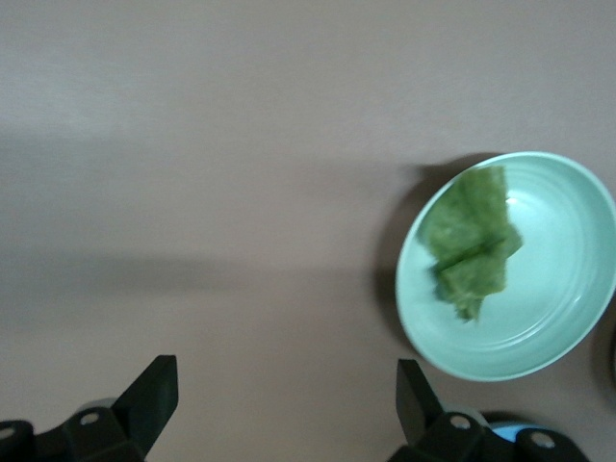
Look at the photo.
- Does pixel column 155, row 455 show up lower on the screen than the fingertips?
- Yes.
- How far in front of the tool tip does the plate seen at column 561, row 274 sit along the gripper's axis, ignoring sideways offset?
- 167 mm.
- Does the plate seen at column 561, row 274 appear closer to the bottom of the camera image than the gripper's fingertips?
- No.
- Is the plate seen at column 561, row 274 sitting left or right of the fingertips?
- Right.
